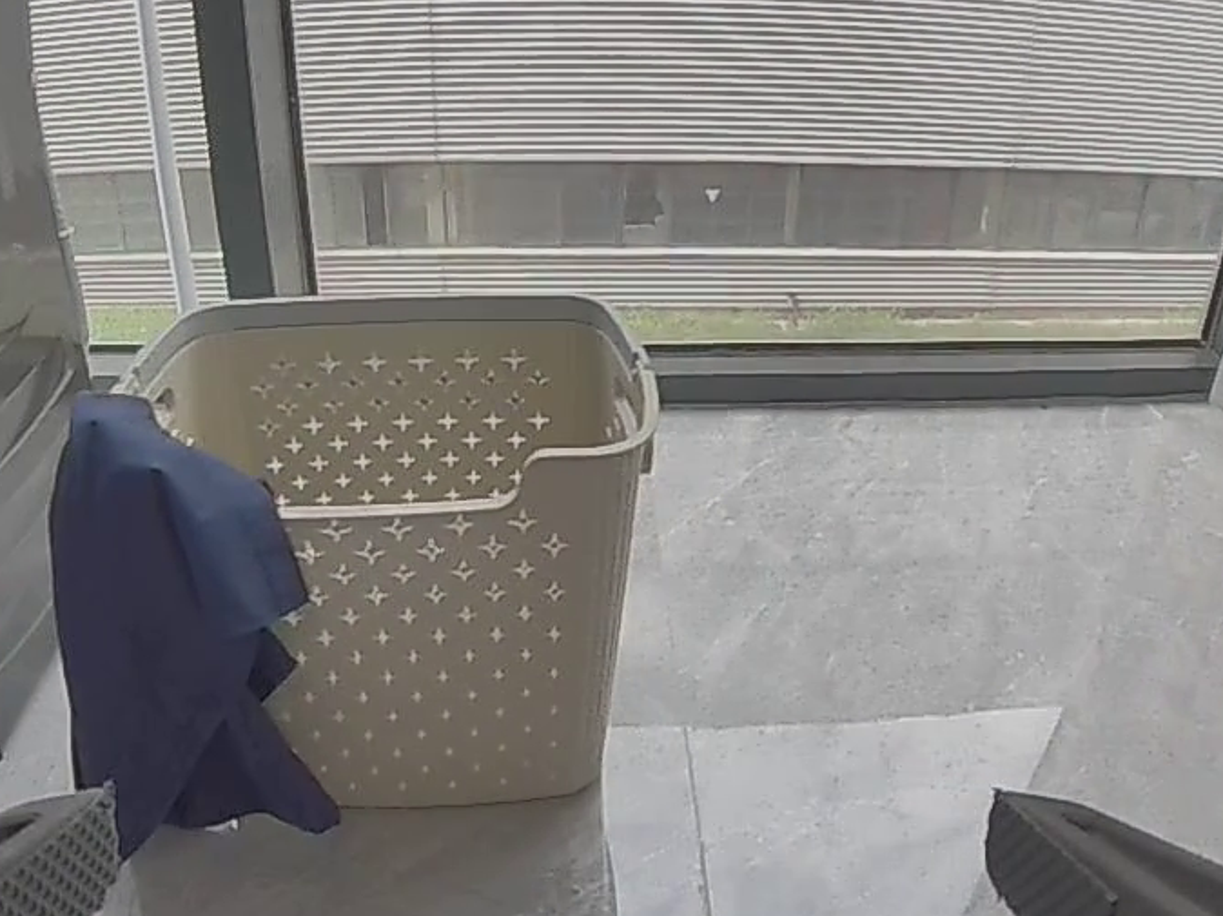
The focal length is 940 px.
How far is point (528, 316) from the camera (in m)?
0.795
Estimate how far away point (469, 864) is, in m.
0.672
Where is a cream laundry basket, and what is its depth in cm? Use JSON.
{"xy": [458, 461], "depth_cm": 84.8}
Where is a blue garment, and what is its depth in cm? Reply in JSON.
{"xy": [180, 566], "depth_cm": 54.1}
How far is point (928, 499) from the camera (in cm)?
110.6
